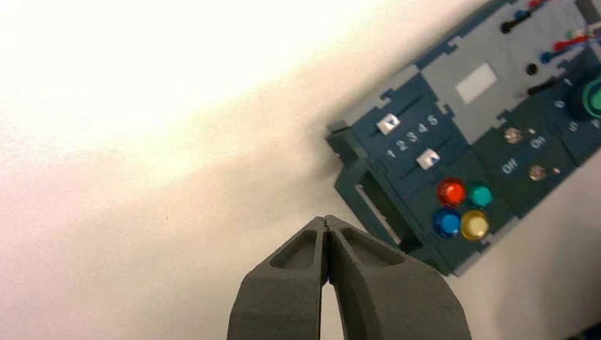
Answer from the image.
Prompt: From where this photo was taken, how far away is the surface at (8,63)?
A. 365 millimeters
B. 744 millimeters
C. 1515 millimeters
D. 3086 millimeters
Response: A

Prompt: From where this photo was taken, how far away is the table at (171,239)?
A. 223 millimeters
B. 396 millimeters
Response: B

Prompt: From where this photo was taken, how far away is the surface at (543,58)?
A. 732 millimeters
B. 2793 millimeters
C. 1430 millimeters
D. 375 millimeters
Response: D

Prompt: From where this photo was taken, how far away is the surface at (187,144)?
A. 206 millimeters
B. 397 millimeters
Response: B

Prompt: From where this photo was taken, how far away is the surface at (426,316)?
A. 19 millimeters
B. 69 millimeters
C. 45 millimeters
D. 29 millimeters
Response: B

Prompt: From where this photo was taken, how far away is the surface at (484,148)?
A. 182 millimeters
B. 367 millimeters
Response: B

